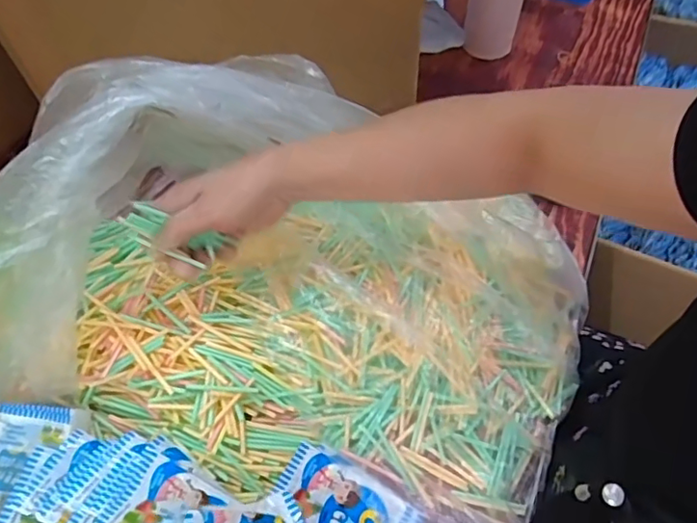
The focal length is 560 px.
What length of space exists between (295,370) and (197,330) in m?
0.091

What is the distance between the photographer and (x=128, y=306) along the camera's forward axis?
521 millimetres

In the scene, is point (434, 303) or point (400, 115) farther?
point (434, 303)

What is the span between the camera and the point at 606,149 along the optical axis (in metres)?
0.330

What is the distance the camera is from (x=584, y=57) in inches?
28.14

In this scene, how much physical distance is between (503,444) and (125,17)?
0.490 meters

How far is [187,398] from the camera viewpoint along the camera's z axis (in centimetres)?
47.8

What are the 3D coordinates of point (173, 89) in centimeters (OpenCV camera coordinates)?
(-12.8, -12.7, 41.9)

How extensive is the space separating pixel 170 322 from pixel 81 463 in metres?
0.125

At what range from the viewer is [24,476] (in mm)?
452

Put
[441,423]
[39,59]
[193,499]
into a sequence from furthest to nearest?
[39,59] > [441,423] > [193,499]

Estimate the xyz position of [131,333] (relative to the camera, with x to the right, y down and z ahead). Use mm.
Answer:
(-181, 60, 491)

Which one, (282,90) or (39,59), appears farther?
(39,59)

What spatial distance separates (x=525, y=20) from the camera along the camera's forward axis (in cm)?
75.4

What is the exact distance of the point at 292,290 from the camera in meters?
0.509

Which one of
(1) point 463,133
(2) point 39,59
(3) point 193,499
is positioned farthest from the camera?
(2) point 39,59

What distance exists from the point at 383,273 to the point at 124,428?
0.828ft

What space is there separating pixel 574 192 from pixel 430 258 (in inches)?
7.09

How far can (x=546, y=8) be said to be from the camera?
756 millimetres

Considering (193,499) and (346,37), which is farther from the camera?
(346,37)

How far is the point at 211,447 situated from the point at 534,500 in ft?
0.864

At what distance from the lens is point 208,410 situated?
465 millimetres

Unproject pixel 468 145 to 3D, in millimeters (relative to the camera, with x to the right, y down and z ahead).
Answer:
(82, -79, 375)
